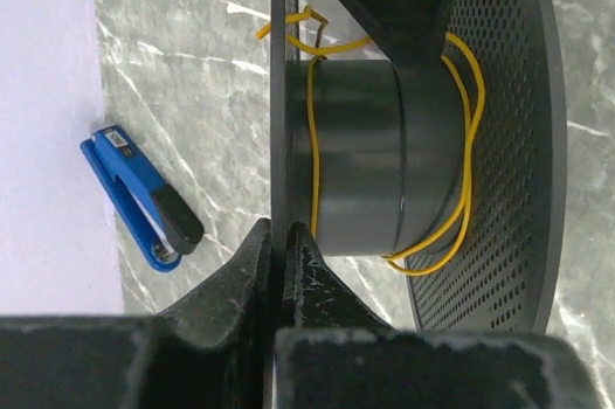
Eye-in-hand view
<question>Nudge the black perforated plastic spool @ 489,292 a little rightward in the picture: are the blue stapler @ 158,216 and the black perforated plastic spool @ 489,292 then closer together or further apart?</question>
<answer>Further apart.</answer>
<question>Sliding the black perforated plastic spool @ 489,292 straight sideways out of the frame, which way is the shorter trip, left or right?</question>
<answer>Right.</answer>
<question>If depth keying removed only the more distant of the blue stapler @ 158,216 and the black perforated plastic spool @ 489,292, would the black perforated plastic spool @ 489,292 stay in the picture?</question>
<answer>Yes.</answer>
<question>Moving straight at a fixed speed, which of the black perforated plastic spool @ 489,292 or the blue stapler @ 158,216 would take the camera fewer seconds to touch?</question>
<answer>The black perforated plastic spool.</answer>
